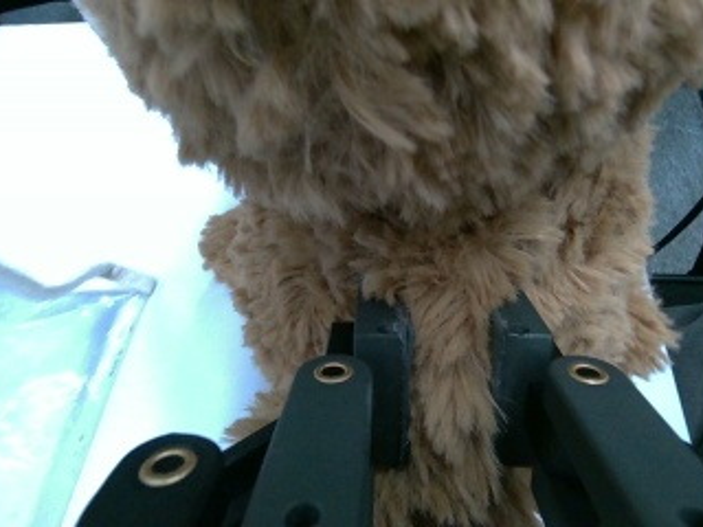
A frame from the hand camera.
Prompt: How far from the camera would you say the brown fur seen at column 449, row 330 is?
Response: 86 millimetres

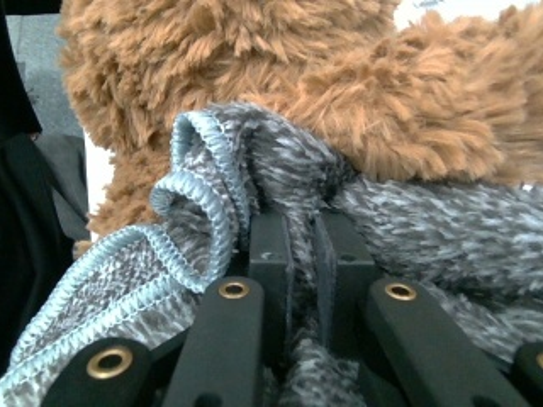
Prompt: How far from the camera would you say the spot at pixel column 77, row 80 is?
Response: 157 millimetres

